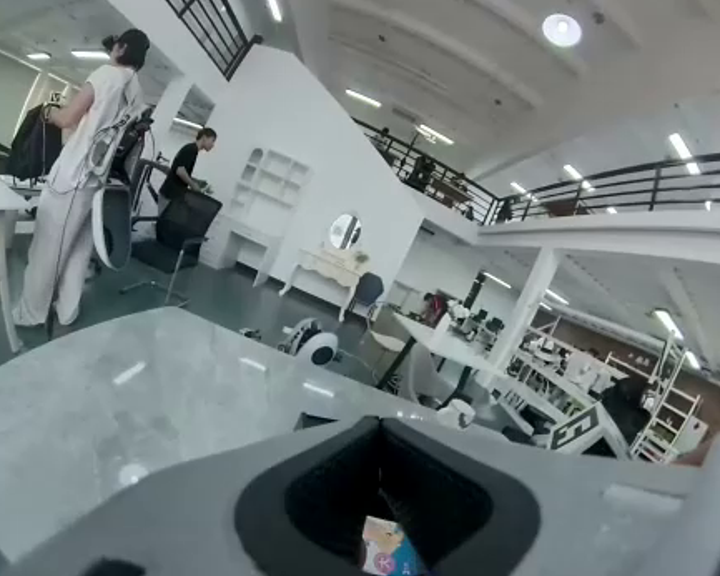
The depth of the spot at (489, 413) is 2.83 m.
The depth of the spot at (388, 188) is 3.86 m.
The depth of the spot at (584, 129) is 3.32 m.
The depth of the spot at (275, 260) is 3.86 m.
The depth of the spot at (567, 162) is 4.90 m.
